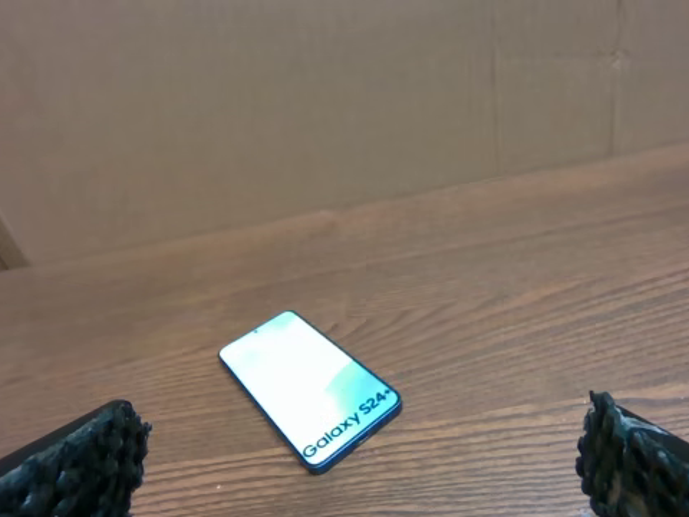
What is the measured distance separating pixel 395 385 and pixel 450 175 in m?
0.356

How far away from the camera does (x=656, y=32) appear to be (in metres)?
0.524

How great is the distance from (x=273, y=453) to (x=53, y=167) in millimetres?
520

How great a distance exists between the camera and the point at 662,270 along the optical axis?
1.212 ft

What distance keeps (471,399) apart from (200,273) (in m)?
0.361

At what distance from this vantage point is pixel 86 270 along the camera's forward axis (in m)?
0.635

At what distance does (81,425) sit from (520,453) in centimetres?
24.6

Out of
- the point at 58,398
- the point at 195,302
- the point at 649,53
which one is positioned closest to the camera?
the point at 58,398

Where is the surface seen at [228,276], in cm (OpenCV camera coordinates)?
(-12.8, 2.0, 52.8)

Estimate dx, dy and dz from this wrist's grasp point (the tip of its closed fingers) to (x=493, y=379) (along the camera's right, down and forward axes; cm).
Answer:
(9.7, 4.9, 21.7)

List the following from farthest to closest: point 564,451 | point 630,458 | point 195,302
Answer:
point 195,302
point 564,451
point 630,458

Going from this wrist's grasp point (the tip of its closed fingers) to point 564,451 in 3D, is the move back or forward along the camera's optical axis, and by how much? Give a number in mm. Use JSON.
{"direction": "forward", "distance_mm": 160}

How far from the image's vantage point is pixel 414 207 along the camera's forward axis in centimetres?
58.0

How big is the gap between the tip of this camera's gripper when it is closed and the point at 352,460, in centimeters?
20.9

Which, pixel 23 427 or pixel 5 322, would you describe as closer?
pixel 23 427

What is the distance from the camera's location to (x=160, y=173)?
61.8 cm

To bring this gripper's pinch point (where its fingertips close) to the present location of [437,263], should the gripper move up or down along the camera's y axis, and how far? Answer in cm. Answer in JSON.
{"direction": "up", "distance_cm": 2.9}

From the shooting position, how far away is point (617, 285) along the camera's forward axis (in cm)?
36.6

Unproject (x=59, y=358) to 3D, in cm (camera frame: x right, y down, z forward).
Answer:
(-27.7, 9.7, 46.4)

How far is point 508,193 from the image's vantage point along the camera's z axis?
0.554 m

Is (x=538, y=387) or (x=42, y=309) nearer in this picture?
(x=538, y=387)

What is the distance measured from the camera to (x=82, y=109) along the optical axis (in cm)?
58.5

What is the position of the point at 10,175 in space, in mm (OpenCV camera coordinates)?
(-437, -108, 629)

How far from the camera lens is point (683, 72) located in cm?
54.2

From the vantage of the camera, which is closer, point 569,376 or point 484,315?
point 569,376

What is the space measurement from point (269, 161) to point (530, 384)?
0.429m
